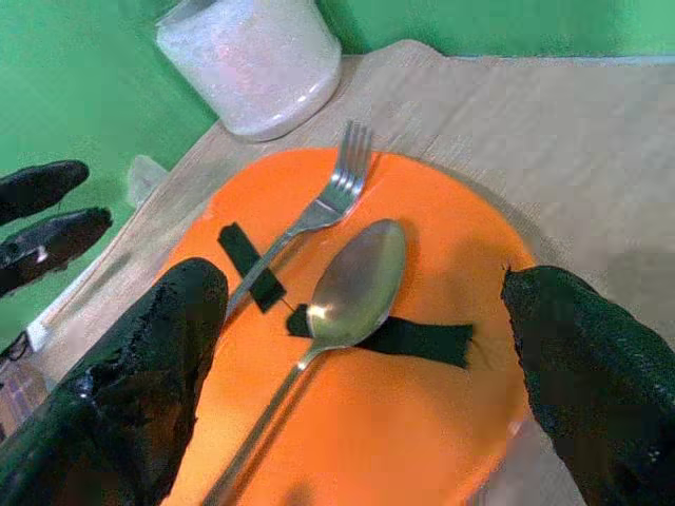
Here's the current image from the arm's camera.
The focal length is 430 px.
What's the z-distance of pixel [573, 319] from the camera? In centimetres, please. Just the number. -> 8
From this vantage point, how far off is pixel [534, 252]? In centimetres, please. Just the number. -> 18
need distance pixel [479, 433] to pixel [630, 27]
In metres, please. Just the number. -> 0.19
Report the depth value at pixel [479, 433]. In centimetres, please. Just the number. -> 14
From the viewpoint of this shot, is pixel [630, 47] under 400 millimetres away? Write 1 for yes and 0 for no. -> 1
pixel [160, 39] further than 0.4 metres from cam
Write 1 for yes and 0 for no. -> 0
